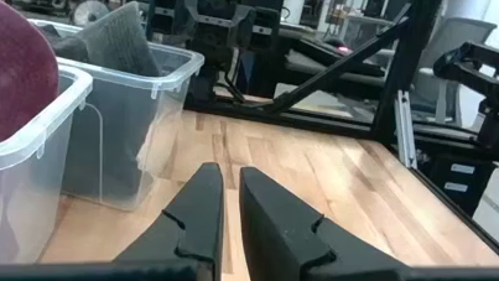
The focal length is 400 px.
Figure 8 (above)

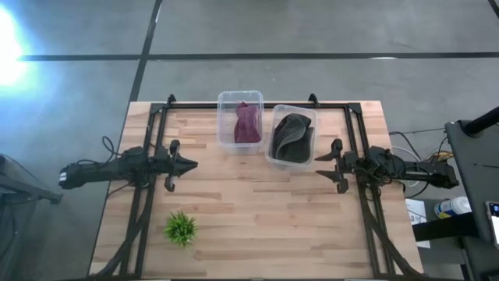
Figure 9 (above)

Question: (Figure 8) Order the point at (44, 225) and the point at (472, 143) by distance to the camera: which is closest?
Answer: the point at (44, 225)

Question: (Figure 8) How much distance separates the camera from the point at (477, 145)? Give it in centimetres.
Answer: about 92.1 centimeters

